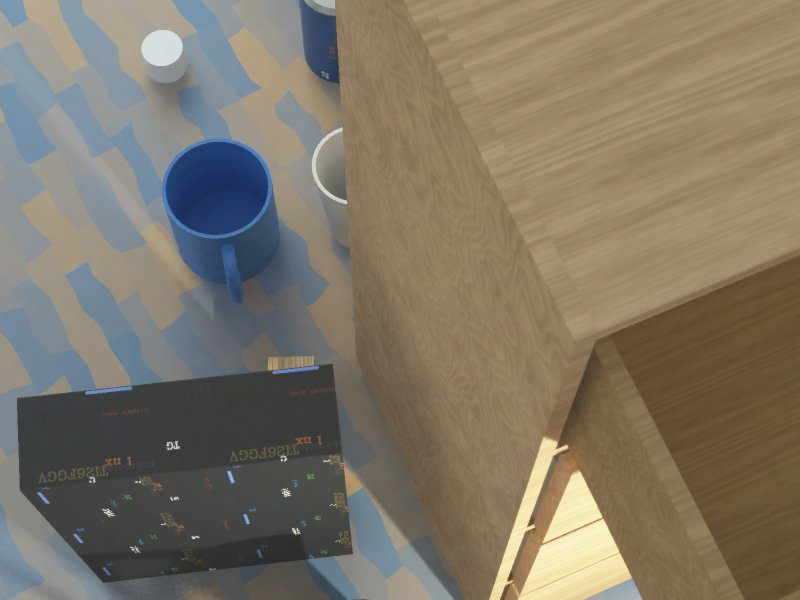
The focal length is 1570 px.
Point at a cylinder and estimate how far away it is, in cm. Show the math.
Location: (164, 56)
Opposite edges: (157, 31), (171, 81)
Span in pixels = sqrt((171 - 157)**2 + (81 - 31)**2) = 52 px
Physical span ~ 4.5 cm
Distance = focal length * physical span / span in pixels = 1570 * 4.5 / 52 = 135.9 cm
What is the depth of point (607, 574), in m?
1.139
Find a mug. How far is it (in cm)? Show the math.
Location: (219, 205)
Opposite edges: (202, 141), (245, 280)
Span in pixels = sqrt((245 - 202)**2 + (280 - 141)**2) = 145 px
Physical span ~ 12.5 cm
Distance = focal length * physical span / span in pixels = 1570 * 12.5 / 145 = 135.3 cm
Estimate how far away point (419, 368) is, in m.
0.983
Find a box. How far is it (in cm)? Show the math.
Location: (190, 472)
Opposite edges: (23, 494), (342, 459)
Span in pixels = sqrt((342 - 23)**2 + (494 - 459)**2) = 321 px
Physical span ~ 19.5 cm
Distance = focal length * physical span / span in pixels = 1570 * 19.5 / 321 = 95.4 cm
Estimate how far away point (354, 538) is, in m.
1.241
